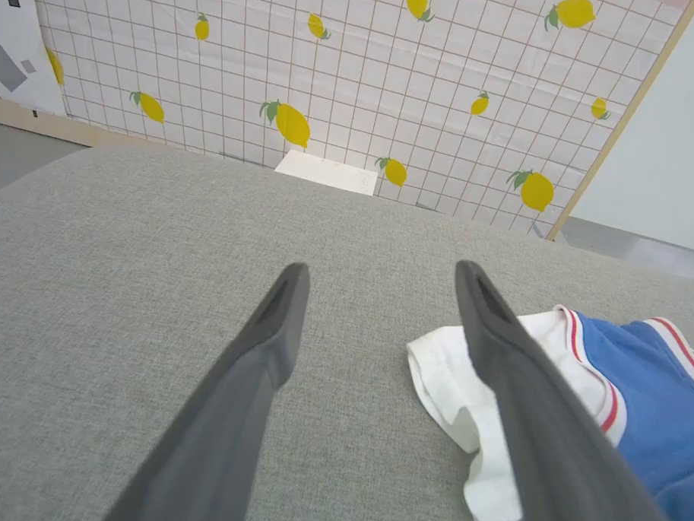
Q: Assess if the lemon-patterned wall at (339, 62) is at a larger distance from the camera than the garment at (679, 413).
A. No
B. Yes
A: B
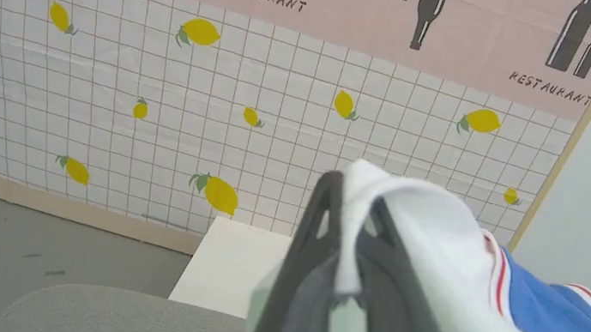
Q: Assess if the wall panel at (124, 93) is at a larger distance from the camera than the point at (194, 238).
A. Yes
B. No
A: B
